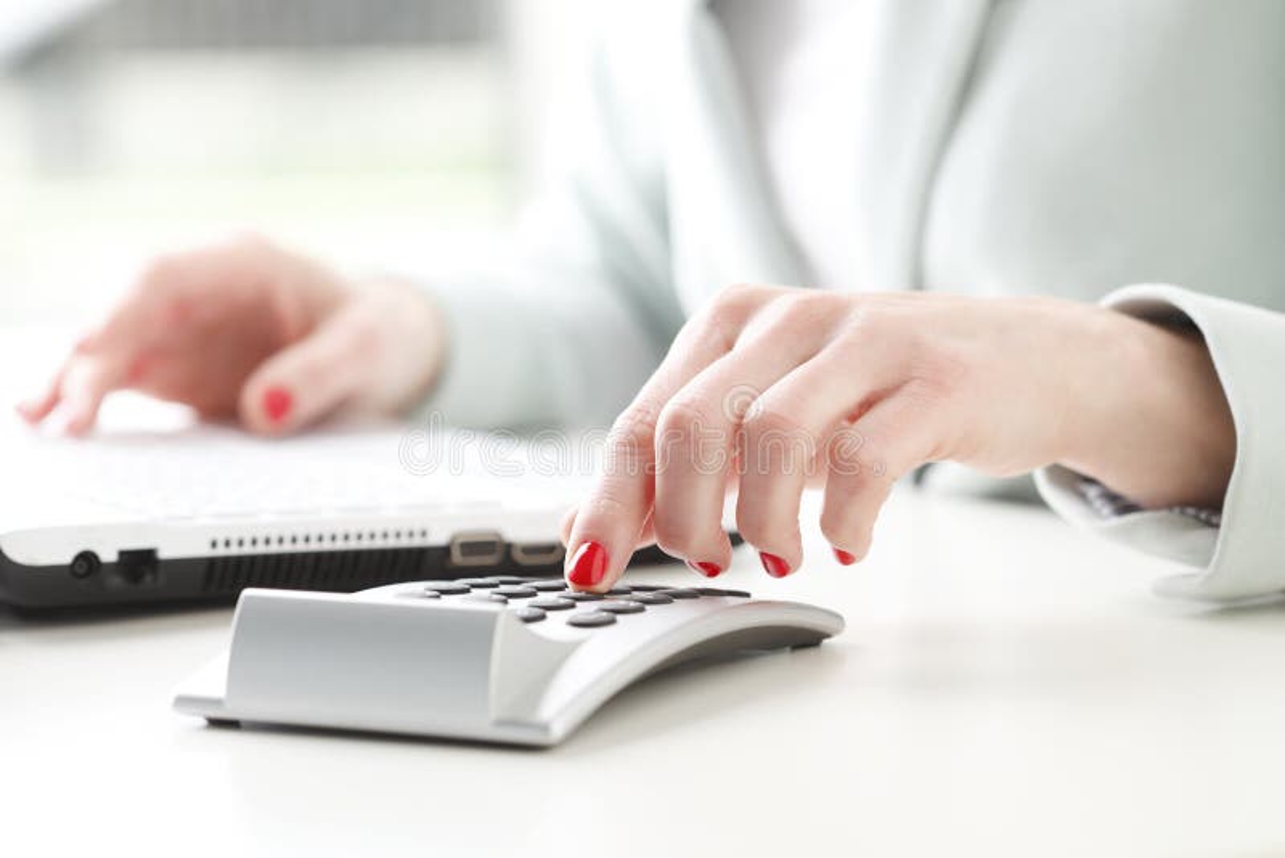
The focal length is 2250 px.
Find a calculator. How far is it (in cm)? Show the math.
Position in the image: (473, 653)
Edges: (179, 691), (839, 624)
Size in pixels = sqrt((839 - 179)^2 + (691 - 624)^2) = 663 px
True size: about 15.0 cm
Depth = focal length * true size / size in pixels = 2250 * 15.0 / 663 = 50.9 cm
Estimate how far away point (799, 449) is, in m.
0.564
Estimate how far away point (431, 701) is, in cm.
49.9
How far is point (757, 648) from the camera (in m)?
0.571
